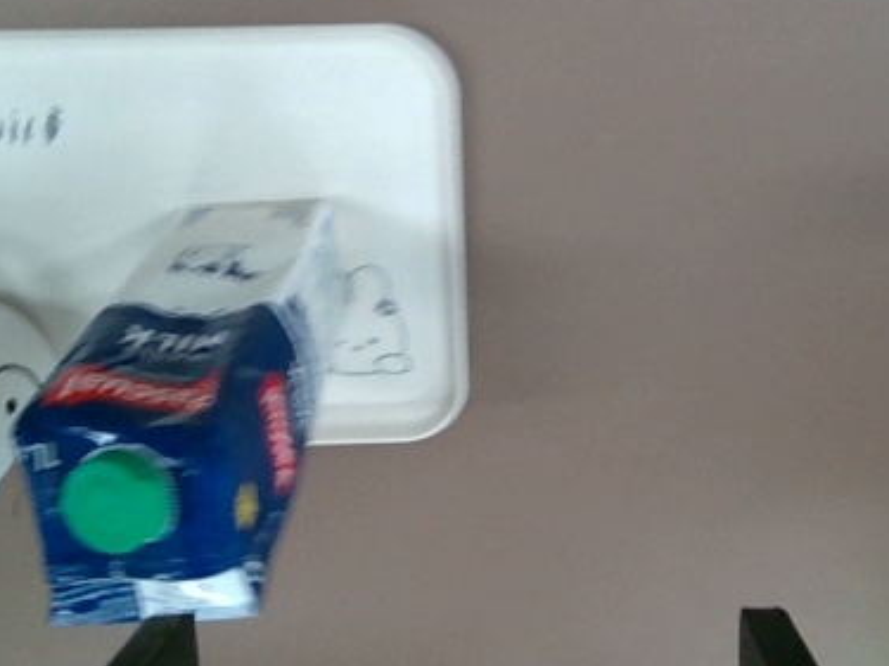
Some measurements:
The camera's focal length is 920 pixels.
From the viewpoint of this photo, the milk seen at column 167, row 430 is 0.278 m away.
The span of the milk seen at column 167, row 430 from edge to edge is 0.097 m.
